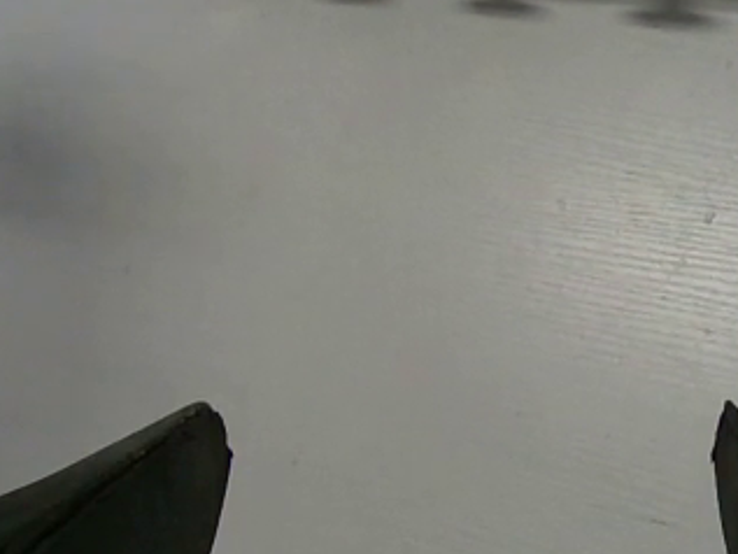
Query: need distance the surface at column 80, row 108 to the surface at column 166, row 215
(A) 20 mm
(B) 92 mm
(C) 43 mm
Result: (B)
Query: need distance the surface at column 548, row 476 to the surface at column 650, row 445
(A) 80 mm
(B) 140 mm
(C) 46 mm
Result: (C)
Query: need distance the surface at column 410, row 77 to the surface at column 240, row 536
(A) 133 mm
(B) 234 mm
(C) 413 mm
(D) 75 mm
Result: (B)
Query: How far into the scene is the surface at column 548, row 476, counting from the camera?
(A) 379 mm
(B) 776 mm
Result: (A)
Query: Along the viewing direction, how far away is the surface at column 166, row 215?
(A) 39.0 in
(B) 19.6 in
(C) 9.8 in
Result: (B)
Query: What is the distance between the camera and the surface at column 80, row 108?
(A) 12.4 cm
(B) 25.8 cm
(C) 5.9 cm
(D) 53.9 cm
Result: (D)
